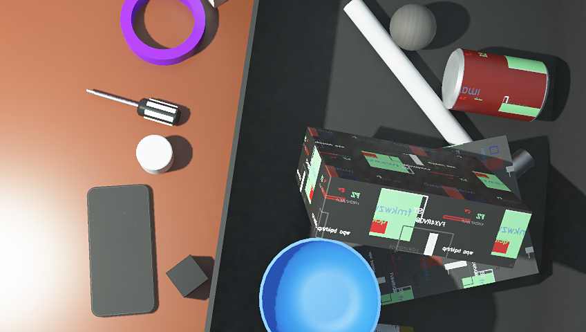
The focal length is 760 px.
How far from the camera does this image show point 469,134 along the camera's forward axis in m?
0.951

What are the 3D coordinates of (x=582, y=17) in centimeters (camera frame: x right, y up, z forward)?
(35.0, 17.9, 92.0)

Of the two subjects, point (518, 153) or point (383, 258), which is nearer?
point (383, 258)

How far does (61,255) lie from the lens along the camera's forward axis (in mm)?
880

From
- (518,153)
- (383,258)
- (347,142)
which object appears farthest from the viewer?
(518,153)

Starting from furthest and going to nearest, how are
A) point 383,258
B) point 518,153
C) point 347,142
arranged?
1. point 518,153
2. point 383,258
3. point 347,142

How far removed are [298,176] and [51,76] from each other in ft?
1.084

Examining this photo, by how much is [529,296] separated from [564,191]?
0.446 feet

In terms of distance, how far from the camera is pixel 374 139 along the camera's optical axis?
83.9 centimetres

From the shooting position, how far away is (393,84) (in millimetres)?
952

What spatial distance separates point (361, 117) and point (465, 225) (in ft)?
0.872

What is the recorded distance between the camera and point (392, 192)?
2.279ft

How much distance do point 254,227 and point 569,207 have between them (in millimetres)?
367

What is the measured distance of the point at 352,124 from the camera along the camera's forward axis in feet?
3.077

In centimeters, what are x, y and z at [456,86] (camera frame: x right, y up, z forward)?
(19.1, 9.3, 88.9)

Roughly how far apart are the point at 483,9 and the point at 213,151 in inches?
15.48

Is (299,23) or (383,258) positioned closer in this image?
(383,258)

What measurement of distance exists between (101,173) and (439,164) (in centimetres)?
39.4

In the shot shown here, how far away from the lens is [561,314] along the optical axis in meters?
0.858

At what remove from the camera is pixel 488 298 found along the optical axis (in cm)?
91.9

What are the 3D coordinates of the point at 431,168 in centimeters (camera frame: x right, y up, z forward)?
(14.2, -0.2, 78.0)

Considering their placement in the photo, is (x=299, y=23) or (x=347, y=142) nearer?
(x=347, y=142)

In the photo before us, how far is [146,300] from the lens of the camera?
2.866 feet
